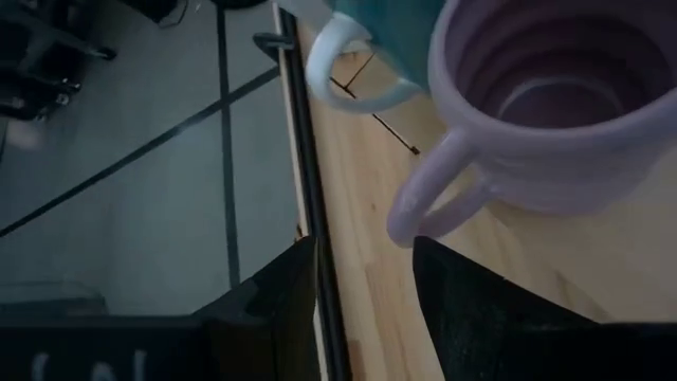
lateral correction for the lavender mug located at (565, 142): right
